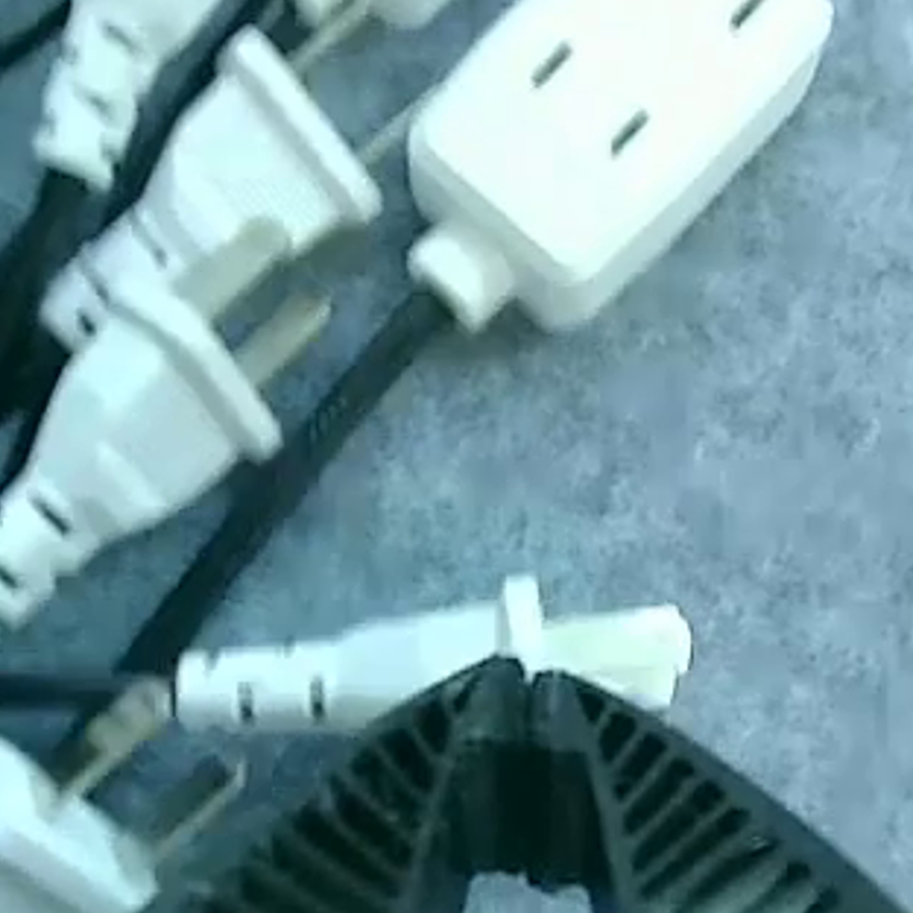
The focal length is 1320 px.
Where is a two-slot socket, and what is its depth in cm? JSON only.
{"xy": [615, 98], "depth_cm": 14.7}
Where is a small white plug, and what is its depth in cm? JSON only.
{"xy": [425, 659], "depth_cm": 13.0}
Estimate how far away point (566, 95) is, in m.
0.146
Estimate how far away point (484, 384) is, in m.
0.157
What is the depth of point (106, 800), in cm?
14.1
